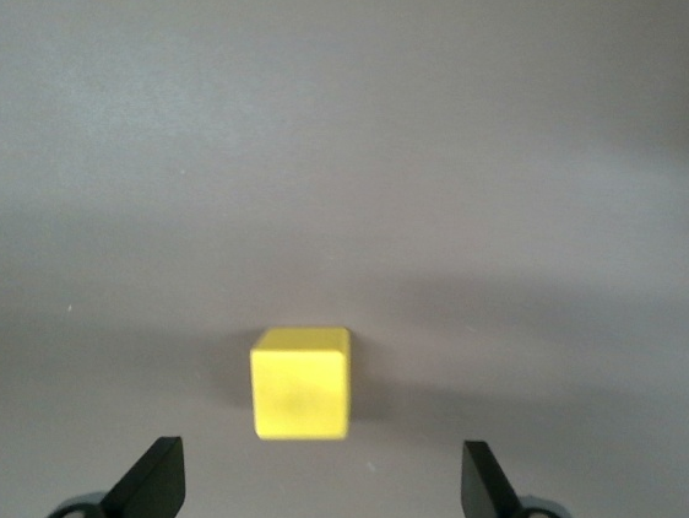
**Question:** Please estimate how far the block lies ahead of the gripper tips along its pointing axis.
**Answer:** 86 millimeters

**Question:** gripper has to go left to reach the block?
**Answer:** yep

